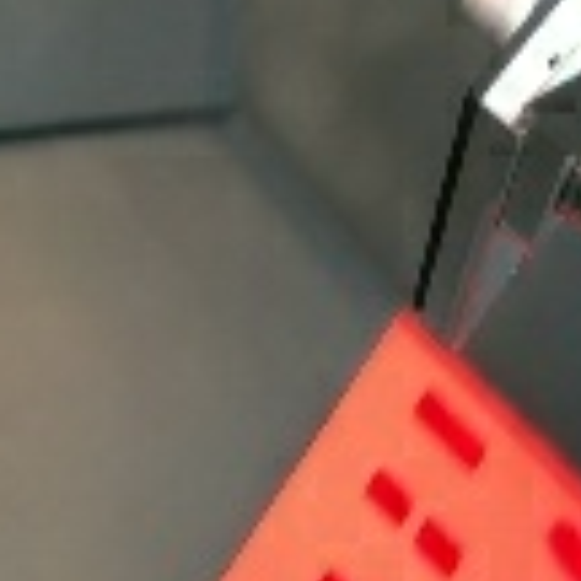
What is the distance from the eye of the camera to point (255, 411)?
429 millimetres

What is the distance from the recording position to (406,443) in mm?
387

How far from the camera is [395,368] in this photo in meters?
0.42

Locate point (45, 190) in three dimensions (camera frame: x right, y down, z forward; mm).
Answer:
(-133, -41, 445)

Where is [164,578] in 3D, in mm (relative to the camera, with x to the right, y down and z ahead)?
(-51, 86, 335)

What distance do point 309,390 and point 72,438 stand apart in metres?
0.15

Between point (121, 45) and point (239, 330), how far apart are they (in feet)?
0.56

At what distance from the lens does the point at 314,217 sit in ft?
1.95

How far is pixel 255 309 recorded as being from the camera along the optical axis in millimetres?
484

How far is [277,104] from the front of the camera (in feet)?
2.01

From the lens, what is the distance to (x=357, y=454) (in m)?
0.36

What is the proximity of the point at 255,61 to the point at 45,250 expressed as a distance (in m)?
0.25

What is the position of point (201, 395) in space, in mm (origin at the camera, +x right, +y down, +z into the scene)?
(-44, 39, 414)

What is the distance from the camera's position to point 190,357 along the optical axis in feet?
1.40

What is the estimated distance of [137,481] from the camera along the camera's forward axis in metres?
0.36

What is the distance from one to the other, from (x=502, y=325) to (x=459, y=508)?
7.47 inches

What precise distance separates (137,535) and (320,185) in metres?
0.30
